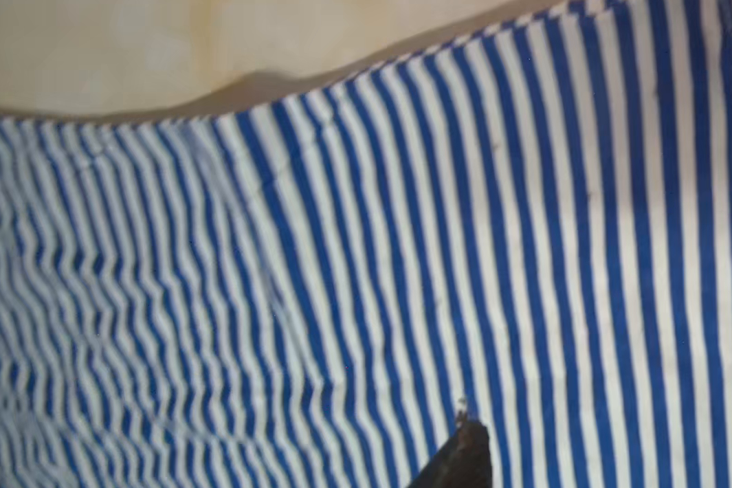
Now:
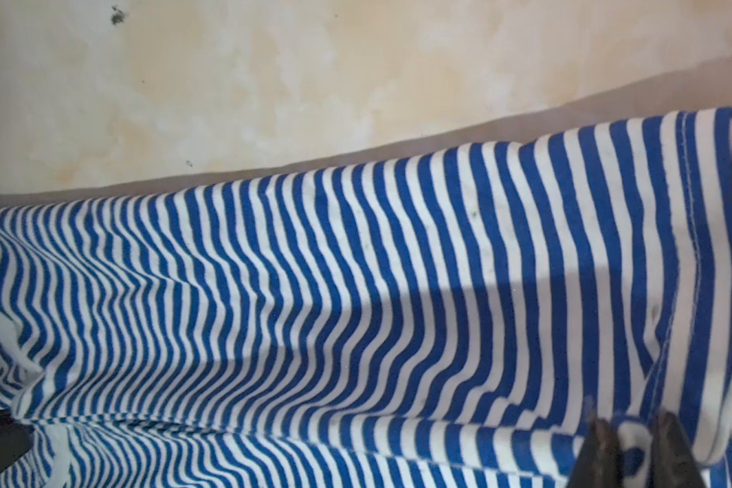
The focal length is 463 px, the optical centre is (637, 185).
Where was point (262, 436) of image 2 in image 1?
out of view
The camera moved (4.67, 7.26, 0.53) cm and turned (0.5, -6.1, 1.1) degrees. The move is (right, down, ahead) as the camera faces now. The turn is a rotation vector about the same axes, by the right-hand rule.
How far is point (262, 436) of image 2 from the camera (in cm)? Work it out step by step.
In image 1: out of view, so can't triangulate
Depth by eye ≈ 18.0 cm
